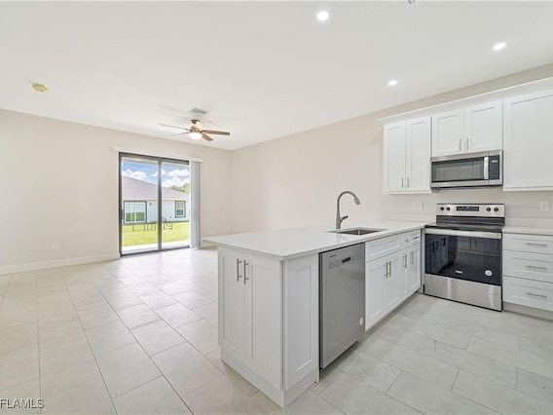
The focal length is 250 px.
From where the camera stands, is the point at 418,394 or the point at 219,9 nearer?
the point at 418,394

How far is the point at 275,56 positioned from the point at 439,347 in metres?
3.17

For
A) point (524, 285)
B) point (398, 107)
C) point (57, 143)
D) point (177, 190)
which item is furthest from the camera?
point (177, 190)

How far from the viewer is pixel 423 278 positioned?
319cm

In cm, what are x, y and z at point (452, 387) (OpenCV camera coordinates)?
(114, 116, 160)

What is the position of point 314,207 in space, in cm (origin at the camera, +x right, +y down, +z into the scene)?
(81, 1, 526)

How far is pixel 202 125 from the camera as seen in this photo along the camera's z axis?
15.5 ft

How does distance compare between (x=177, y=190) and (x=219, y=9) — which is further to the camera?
(x=177, y=190)

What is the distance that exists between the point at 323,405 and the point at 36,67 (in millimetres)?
4410

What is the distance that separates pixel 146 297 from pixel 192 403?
2132mm

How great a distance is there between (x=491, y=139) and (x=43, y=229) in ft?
23.4

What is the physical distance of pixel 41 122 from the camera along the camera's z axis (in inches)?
189

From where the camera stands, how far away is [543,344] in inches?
80.3

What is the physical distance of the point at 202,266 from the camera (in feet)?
16.1

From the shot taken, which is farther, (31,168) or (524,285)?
(31,168)

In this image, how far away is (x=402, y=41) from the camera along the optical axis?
95.6 inches

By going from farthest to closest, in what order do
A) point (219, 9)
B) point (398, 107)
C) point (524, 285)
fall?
1. point (398, 107)
2. point (524, 285)
3. point (219, 9)

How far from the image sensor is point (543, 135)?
8.39 ft

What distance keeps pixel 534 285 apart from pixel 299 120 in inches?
158

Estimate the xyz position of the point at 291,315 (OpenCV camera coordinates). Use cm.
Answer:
(9, 63, 150)

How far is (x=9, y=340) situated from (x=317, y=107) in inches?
177

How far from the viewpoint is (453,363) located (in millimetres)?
1833

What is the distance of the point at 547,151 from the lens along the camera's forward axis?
2542mm
